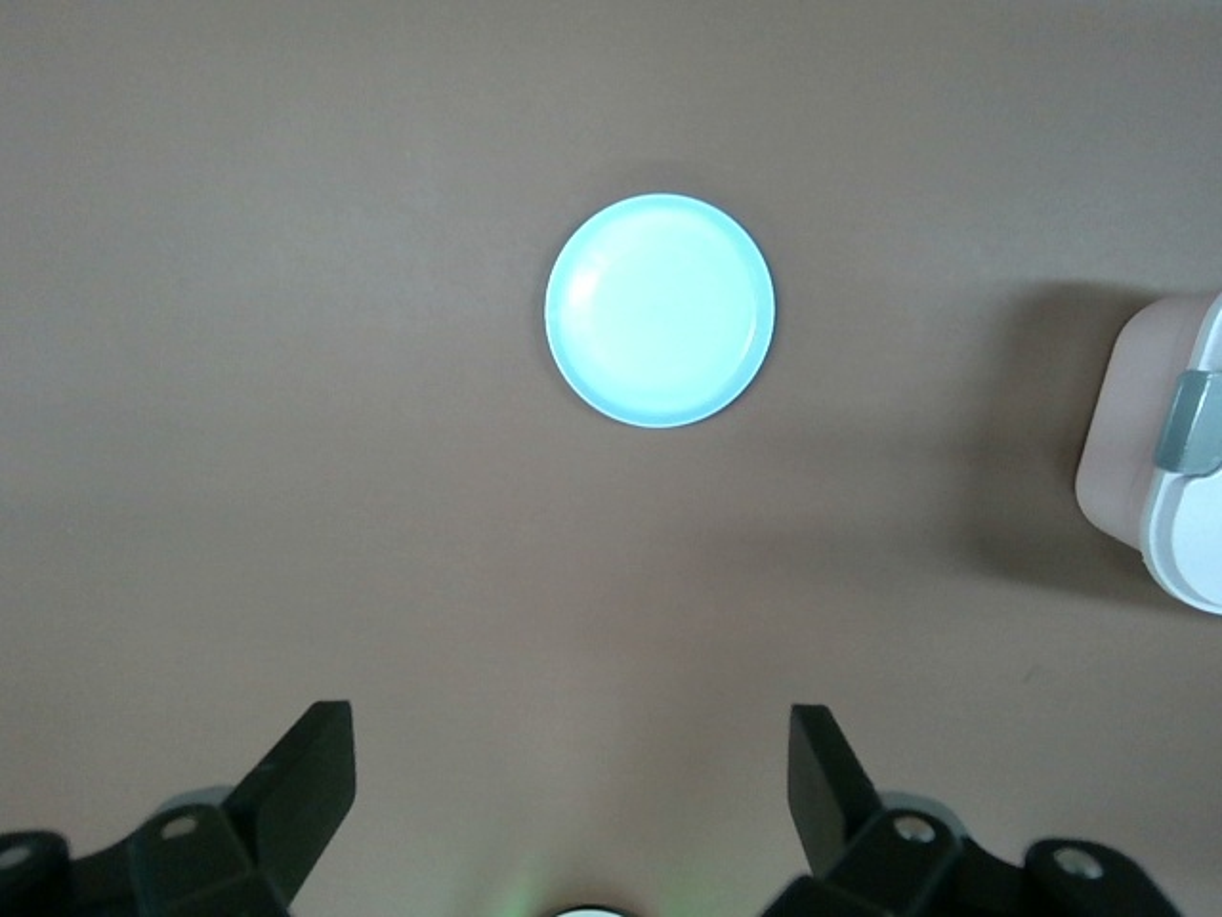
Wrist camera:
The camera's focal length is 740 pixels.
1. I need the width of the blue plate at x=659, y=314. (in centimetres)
19 centimetres
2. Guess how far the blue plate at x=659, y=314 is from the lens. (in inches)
24 inches
